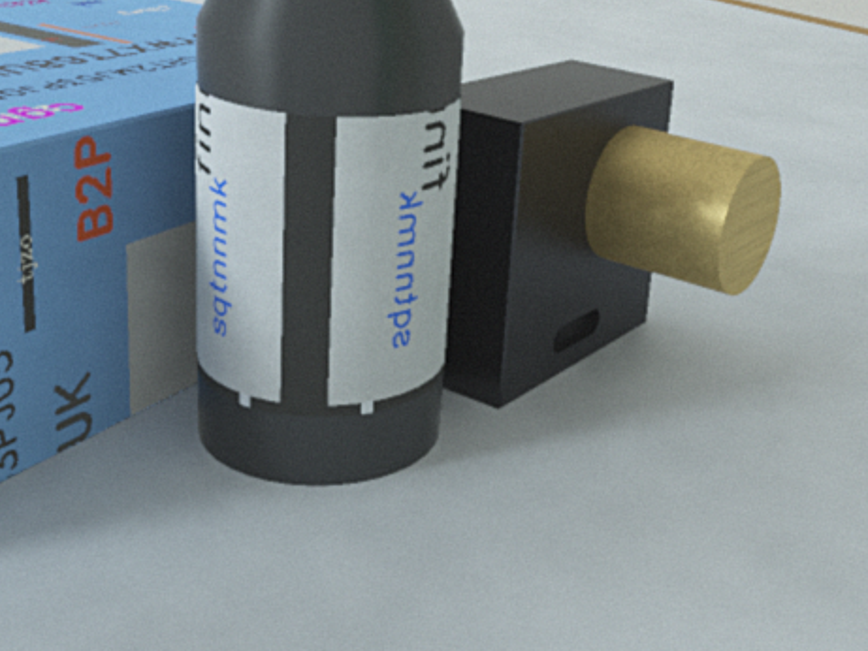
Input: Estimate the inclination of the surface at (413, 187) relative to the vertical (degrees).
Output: Roughly 0°.
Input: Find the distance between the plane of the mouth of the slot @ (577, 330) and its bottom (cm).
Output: Roughly 0.3 cm.
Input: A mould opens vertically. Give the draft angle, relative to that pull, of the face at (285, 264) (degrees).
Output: Roughly 0°.
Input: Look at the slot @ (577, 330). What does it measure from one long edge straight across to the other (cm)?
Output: Roughly 0.7 cm.
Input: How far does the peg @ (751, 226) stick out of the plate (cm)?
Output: Roughly 3.4 cm.
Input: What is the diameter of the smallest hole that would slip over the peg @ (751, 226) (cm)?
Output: Roughly 3.3 cm.
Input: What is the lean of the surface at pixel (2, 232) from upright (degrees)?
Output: Roughly 0°.
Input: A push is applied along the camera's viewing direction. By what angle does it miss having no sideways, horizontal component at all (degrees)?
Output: Roughly 67°.
